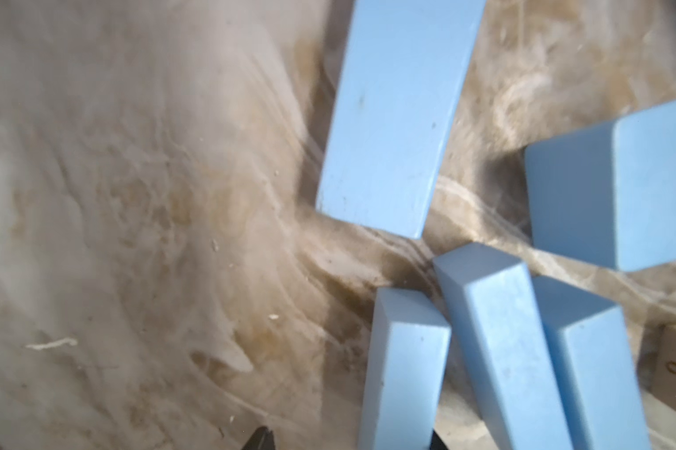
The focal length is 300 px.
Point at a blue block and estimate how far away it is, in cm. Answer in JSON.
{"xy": [411, 37], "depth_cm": 6.6}
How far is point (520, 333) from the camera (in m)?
0.07
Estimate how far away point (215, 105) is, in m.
0.08
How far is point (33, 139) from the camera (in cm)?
8.5
